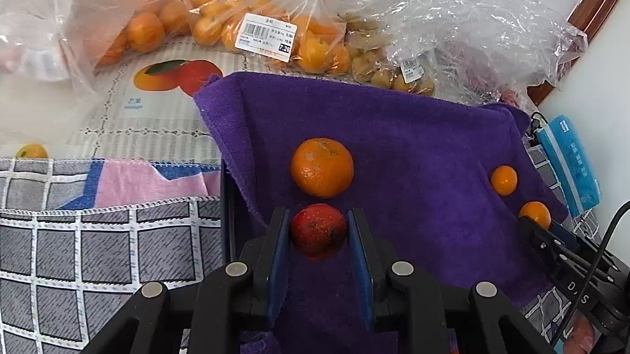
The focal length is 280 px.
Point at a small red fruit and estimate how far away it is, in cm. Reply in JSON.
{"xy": [318, 230], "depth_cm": 10.5}
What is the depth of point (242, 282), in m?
0.070
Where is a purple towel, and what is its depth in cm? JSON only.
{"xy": [425, 156], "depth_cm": 25.1}
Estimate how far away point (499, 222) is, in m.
0.229
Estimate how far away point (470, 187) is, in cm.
24.5
